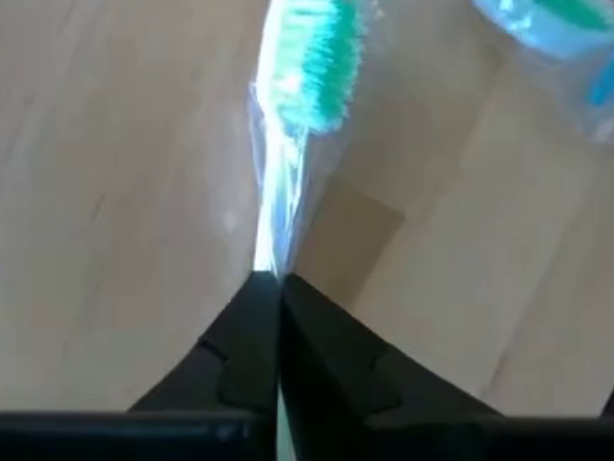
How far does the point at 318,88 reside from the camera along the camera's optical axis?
4.28 inches

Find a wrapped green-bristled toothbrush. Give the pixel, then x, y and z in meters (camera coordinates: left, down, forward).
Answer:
(310, 44), at (0.000, -0.037, 0.107)

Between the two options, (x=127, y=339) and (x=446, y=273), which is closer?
(x=127, y=339)

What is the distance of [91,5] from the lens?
90mm

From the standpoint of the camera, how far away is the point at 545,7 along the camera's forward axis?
0.136 metres

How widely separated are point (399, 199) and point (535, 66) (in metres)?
0.049

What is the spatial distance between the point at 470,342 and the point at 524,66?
0.242 feet

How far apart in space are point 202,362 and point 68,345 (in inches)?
2.01

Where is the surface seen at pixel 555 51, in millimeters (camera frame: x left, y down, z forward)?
(-61, -45, 145)

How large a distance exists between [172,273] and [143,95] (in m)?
0.037

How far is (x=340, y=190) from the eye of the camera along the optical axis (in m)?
0.126

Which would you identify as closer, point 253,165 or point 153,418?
point 153,418

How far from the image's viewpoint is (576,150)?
0.521 ft

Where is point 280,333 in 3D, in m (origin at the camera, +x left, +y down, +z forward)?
(0.005, 0.016, 0.086)

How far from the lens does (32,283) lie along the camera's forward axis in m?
0.098

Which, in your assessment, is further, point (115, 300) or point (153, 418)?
point (115, 300)

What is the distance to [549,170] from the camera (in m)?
0.156

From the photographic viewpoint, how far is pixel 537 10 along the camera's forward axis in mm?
136
